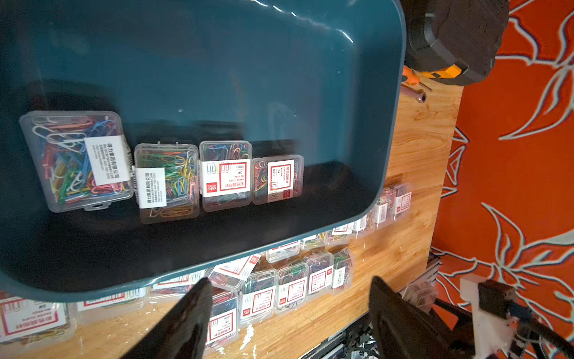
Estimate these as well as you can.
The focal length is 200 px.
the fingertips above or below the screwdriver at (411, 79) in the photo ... below
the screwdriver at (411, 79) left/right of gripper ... right
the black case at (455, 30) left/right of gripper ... right
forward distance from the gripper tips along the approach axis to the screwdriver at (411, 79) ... 12in
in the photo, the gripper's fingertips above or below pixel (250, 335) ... above
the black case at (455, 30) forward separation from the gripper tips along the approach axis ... 11in
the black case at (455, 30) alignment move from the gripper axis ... right by 9in; up by 5in
